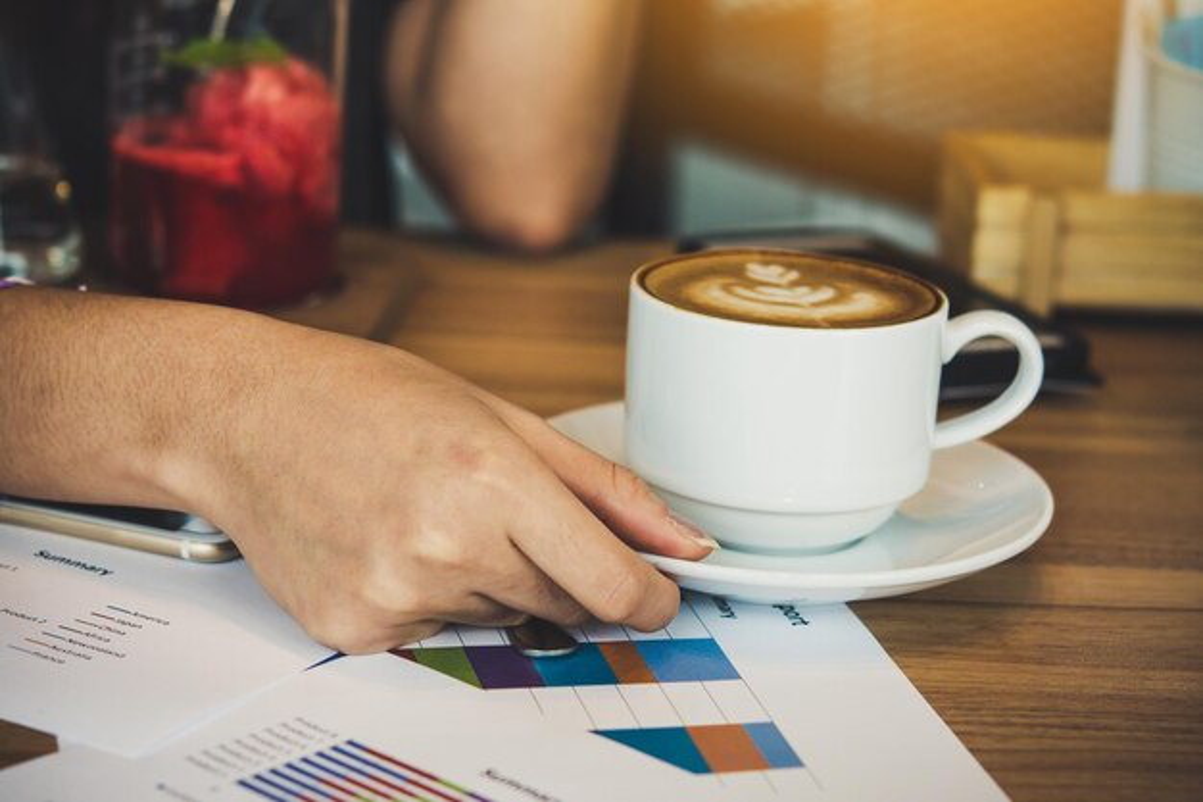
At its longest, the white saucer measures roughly 5.7 in.
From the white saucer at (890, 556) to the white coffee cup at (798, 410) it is 2.2 in.
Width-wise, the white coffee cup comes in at 4.5 in.
